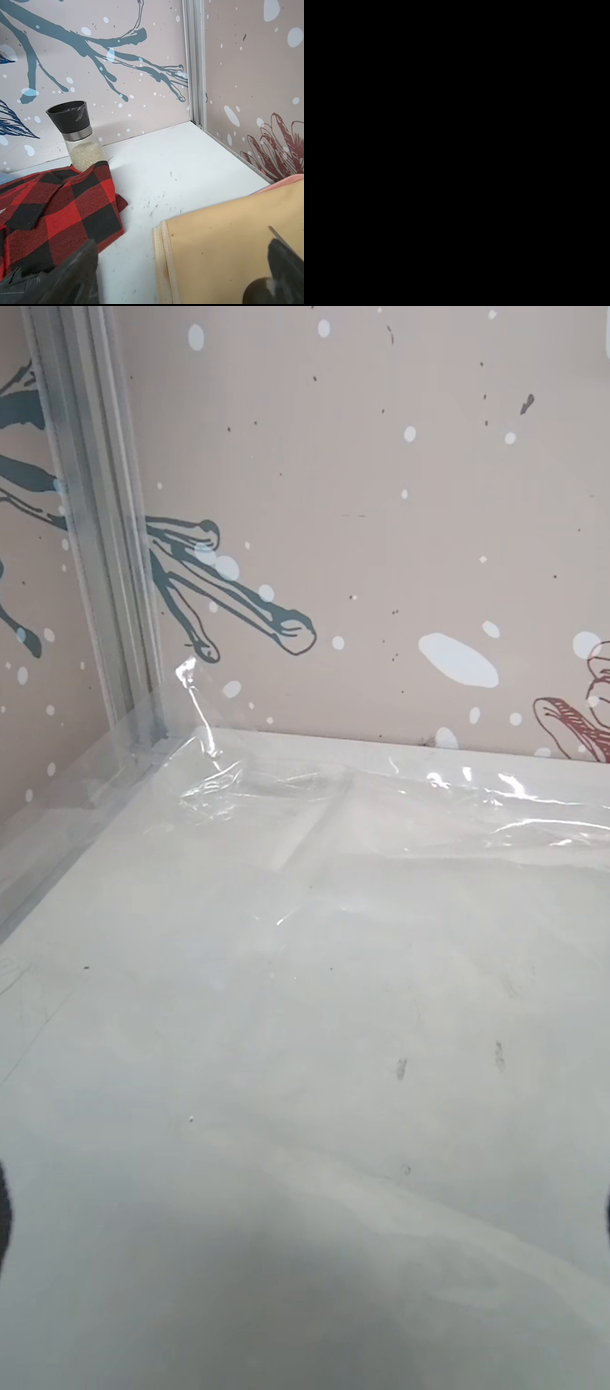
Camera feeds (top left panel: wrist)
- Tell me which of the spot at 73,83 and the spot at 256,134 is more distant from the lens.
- the spot at 73,83
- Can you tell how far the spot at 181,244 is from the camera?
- around 19.4 cm
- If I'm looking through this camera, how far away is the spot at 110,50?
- around 46.1 cm
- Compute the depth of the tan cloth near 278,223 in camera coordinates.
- around 19.8 cm
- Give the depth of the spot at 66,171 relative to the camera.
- around 35.2 cm
